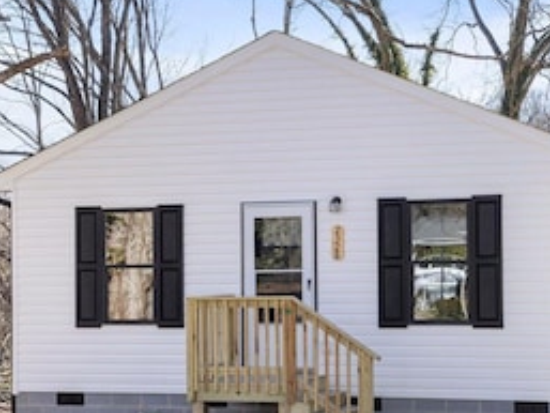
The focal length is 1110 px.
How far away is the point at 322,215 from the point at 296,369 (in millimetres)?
1998

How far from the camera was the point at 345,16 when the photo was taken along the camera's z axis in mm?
25713

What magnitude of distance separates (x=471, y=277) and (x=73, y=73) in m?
14.4

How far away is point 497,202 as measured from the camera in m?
11.1

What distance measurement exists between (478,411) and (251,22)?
16.4m

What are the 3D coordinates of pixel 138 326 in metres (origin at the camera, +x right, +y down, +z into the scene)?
(-1.49, 1.31, 12.37)

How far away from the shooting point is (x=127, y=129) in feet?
41.2

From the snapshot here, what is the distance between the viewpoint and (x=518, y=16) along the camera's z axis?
25.4 m

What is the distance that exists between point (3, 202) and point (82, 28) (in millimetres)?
11024

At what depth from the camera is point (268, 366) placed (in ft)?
34.3

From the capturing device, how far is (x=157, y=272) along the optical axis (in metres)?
12.3

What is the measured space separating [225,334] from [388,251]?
6.35ft

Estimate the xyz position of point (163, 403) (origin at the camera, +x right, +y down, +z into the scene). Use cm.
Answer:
(-120, 214, 1222)

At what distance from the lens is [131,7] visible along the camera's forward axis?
24510mm

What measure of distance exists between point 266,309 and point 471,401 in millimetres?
2387

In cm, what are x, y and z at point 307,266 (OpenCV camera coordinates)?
(34, 63, 1178)

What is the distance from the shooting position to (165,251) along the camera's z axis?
1228 cm

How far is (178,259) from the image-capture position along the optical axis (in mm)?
12232
